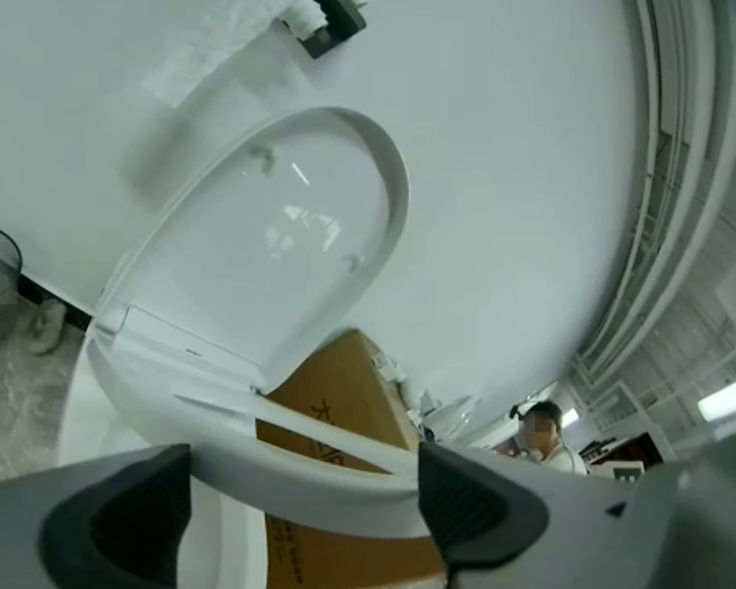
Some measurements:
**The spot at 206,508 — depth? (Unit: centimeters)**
30.2 cm

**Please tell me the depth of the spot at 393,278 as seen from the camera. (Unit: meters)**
0.867 m

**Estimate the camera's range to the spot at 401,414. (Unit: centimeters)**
75.9 cm

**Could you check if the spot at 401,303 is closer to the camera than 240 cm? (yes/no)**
Yes

